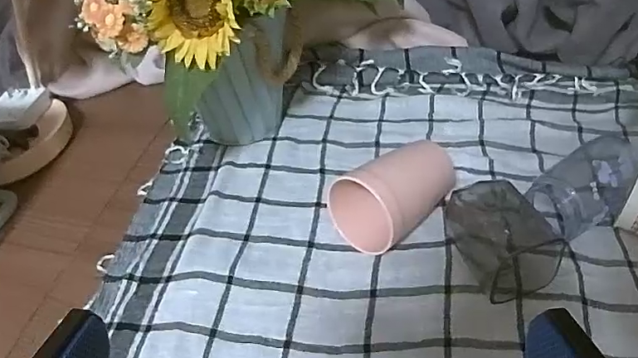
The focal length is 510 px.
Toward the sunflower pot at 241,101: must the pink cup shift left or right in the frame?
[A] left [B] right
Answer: [A] left
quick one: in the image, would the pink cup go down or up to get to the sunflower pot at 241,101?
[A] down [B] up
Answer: [B] up
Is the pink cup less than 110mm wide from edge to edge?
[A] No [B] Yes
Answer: [B] Yes
